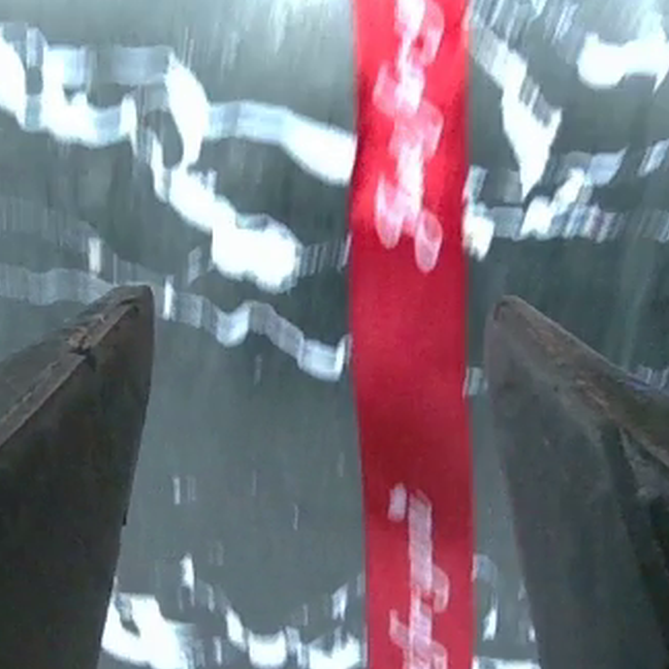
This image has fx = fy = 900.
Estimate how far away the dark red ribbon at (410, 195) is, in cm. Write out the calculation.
Actual size ≈ 2.4 cm
Opposite edges: (352, 197), (464, 194)
Apparent size = √((464 − 352)² + (197 − 194)²) = 112 px
Distance = focal length × actual size ÷ apparent size = 900 × 2.4 ÷ 112 = 19.3 cm
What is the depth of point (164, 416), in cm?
21.3
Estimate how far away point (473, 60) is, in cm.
18.8
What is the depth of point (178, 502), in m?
0.217
